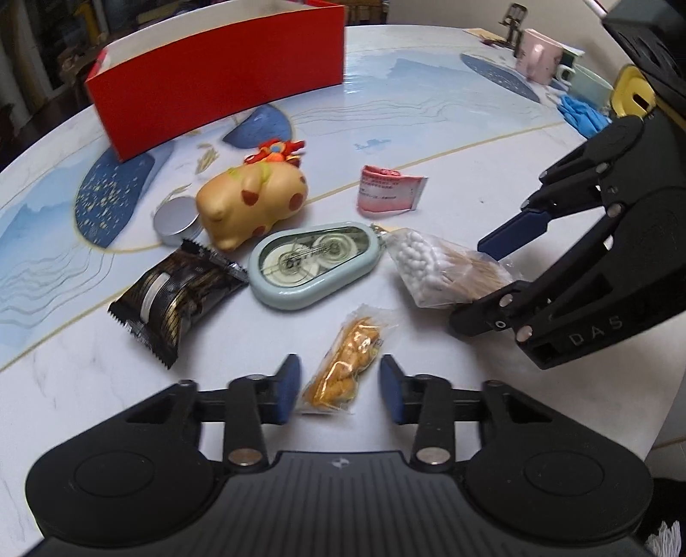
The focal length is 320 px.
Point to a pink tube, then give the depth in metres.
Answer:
(390, 193), 0.213 metres

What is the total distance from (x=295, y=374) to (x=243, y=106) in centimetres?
30.7

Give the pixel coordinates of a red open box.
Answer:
(215, 82)

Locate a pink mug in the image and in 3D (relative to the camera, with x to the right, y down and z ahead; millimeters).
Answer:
[538, 62], at (356, -399, 386)

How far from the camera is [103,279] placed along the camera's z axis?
0.198m

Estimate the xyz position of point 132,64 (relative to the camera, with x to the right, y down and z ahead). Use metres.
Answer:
(-0.189, -0.201, 0.193)

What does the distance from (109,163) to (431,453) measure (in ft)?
1.298

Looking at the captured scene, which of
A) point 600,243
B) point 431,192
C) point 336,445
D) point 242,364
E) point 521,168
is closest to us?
point 600,243

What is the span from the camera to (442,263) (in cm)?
16.0

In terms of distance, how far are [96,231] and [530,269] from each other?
36.2 cm

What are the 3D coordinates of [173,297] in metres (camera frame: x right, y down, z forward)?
(-0.088, 0.007, 0.153)

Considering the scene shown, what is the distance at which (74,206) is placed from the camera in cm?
24.2

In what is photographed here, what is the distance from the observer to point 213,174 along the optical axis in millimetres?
255

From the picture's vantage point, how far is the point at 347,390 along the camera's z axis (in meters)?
0.152

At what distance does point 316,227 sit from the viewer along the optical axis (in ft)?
0.663

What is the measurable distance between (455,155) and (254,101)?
225 mm

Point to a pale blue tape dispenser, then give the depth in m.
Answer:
[313, 266], 0.189 m

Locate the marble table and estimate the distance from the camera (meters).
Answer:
(86, 386), 0.155 meters

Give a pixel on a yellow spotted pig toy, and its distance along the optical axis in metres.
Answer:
[253, 206], 0.185 metres

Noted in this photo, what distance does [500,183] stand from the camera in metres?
0.256

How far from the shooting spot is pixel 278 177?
0.191 meters

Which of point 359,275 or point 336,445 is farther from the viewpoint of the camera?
point 359,275

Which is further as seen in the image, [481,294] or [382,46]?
[382,46]
